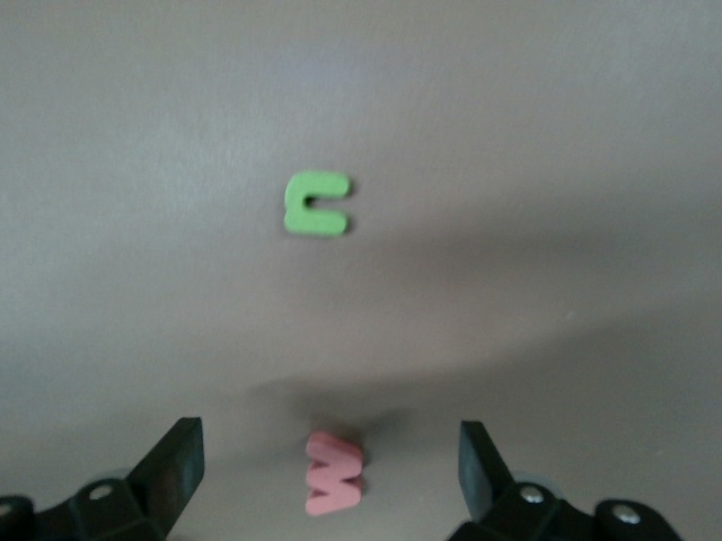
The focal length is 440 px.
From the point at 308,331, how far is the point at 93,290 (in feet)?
0.32

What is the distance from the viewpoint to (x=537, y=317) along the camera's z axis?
0.18 m

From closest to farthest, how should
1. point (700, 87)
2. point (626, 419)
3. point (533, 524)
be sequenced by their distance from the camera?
point (533, 524) < point (700, 87) < point (626, 419)

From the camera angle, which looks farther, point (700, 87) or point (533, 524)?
point (700, 87)

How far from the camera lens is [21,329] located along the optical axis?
193mm

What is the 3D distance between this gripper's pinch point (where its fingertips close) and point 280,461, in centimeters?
4.8

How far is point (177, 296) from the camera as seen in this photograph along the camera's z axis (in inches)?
7.30

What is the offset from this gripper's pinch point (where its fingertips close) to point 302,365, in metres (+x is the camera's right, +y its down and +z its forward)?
(-0.015, -0.020, 0.023)

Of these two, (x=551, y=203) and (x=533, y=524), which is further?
(x=551, y=203)

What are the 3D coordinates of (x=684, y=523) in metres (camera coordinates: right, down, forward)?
(0.137, 0.108, 0.186)

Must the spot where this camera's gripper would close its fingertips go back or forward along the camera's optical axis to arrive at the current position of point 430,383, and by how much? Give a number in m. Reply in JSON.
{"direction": "forward", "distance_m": 0.020}

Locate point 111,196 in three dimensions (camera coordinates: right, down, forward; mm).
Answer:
(-105, -32, 180)

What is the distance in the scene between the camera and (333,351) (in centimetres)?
18.4

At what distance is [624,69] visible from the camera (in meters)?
0.16

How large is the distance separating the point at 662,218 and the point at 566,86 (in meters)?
0.06

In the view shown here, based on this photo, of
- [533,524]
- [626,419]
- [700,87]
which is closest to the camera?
[533,524]

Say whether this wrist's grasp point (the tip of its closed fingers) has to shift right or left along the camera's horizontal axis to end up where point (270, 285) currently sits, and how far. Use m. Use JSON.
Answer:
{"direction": "left", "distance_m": 0.028}

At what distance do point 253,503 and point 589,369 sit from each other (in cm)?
15.9

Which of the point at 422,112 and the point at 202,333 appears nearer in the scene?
the point at 422,112

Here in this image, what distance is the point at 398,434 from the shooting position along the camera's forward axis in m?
0.19

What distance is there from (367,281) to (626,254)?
0.335 ft

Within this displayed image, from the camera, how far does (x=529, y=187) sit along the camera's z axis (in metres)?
0.17

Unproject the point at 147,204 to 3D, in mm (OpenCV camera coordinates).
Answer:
(-90, -28, 180)

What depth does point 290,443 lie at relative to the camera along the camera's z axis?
0.633 feet

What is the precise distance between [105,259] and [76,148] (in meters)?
0.05

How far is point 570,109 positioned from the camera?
162 mm

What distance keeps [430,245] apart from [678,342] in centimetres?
10.7
